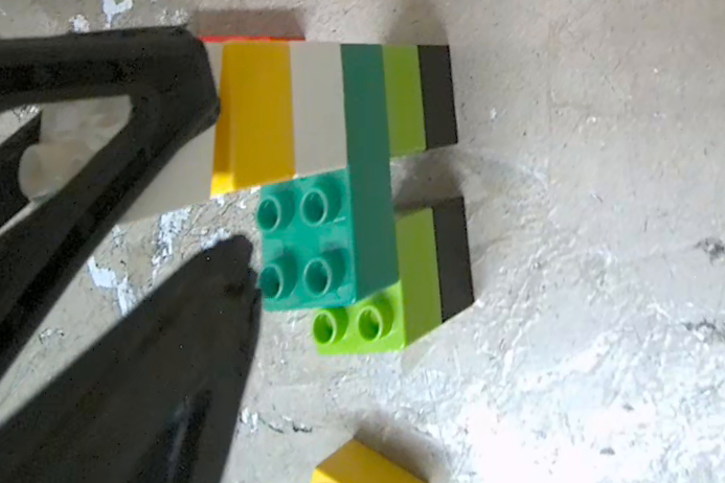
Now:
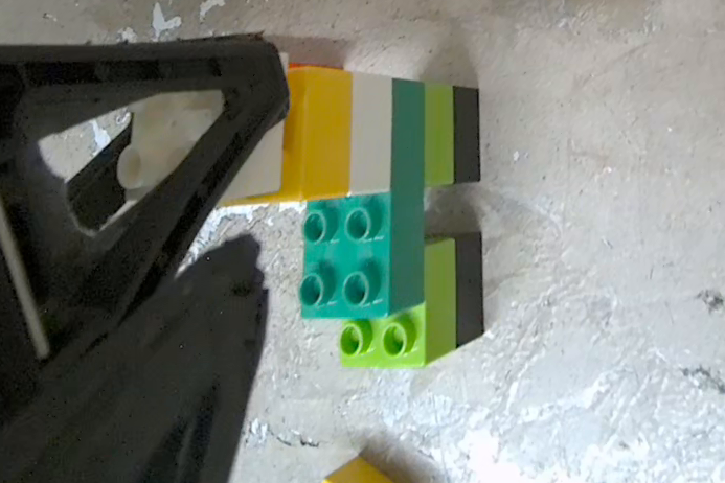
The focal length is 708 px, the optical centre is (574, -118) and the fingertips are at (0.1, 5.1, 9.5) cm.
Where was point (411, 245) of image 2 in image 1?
[380, 221]
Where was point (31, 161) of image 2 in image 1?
out of view
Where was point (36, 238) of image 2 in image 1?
out of view
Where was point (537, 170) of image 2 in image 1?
[516, 127]
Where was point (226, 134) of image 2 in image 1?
[127, 150]
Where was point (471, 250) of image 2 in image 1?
[453, 217]
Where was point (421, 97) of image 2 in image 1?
[380, 63]
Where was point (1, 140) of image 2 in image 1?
out of view
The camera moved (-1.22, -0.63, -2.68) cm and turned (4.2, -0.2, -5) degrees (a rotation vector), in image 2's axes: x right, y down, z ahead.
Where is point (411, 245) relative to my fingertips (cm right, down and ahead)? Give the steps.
Match in image 1: (380, 221)
Lens distortion: small
Corrected for the turn = (380, 221) rotated by (-4.2, 0.2, 5) degrees = (343, 268)
Disparity in x = 343 - 411 = -68 px
Pixels from centre = 343 - 574 = -231 px
Depth = (focal length * move right - pixels from centre * move ahead) / disparity = (708 * (-1.22) - (-231) * (-2.68)) / (-68) = (-863.76 - 619.08) / (-68) = -1482.84 / (-68) = 21.8 cm
Right of the camera ~ -5.0 cm
Down from the camera ~ 10.4 cm
From the fingertips = (right, down, depth) - fingertips = (-5.0, 10.4, 21.8) - (0.1, 5.1, 9.5) = (-5.1, 5.3, 12.3) cm
Would the fingertips close on that exact spot? no
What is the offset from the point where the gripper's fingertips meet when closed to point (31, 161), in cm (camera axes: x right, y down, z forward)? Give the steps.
Match in image 1: out of view, so can't triangulate
Depth by eye ~ 11.8 cm
Right of the camera ~ -9.1 cm
Down from the camera ~ 4.4 cm
From the fingertips = (right, down, depth) - fingertips = (-9.1, 4.4, 11.8) - (0.1, 5.1, 9.5) = (-9.2, -0.7, 2.3) cm
Would the fingertips close on that exact spot? no
